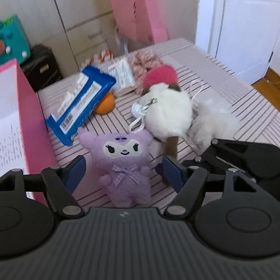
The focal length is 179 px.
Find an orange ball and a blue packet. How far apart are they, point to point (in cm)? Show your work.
Orange ball: pixel (105, 105), depth ≈ 28.8 cm
Blue packet: pixel (82, 103), depth ≈ 27.0 cm
Gap in the image plane ≈ 3.5 cm
Depth gap = 28.8 − 27.0 = 1.8 cm
Straight-line distance = √(gap in the image plane² + depth gap²) = √(3.5² + 1.8²) = 3.9 cm
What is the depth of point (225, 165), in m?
0.147
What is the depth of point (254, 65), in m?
0.951
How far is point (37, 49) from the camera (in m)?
0.783
